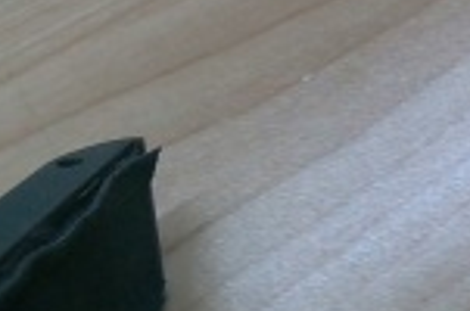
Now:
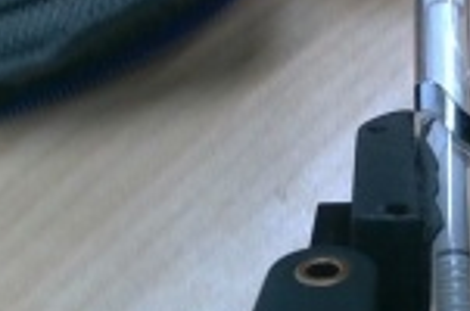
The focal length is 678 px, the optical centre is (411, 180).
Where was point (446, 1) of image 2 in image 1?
out of view
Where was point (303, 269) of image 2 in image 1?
on the gripper
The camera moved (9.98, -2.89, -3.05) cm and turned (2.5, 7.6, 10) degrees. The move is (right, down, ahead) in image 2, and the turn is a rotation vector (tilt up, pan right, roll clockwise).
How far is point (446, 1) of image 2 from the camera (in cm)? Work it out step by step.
Same point in image 1: out of view, so can't triangulate
Estimated depth ≈ 11.6 cm
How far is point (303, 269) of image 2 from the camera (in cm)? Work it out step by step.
Same point in image 1: it moves with the camera, so can't triangulate
Estimated depth ≈ 7.8 cm
